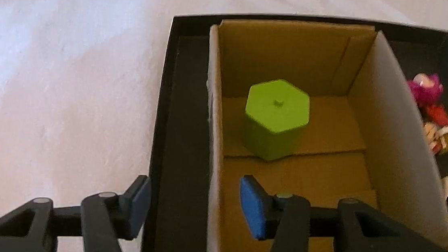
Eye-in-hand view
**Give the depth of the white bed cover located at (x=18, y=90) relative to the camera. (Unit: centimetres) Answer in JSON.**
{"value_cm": 37.2}

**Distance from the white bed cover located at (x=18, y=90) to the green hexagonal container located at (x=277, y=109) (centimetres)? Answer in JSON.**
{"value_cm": 34.3}

